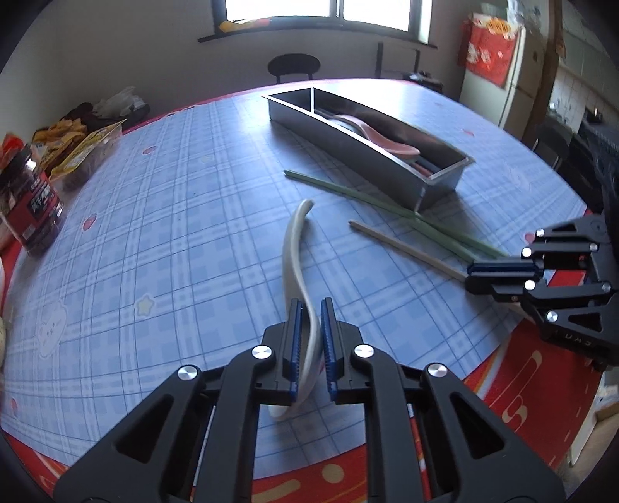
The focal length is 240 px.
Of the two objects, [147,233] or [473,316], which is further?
[147,233]

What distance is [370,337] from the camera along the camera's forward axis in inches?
5.05

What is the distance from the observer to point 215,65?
0.85m

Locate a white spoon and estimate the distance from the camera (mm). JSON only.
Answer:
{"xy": [296, 255], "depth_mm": 141}

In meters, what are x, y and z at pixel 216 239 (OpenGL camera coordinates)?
(-0.073, 0.007, -0.176)

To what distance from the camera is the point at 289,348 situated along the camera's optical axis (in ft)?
0.27

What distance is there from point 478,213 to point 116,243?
0.36m

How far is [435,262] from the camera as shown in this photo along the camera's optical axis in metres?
0.16

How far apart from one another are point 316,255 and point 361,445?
125 millimetres

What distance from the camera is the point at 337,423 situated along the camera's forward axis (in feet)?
0.32

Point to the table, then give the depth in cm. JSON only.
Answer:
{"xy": [174, 201], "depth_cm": 20.7}

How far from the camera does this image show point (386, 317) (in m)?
0.14

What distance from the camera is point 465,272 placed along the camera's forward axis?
0.501 feet

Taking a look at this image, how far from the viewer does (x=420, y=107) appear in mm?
405

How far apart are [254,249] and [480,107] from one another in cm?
199.7

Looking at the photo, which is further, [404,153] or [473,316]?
[404,153]

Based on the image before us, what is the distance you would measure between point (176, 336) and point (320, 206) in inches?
5.84

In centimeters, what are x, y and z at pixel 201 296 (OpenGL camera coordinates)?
(-7.2, -3.2, -14.5)

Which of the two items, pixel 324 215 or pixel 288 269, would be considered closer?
pixel 288 269
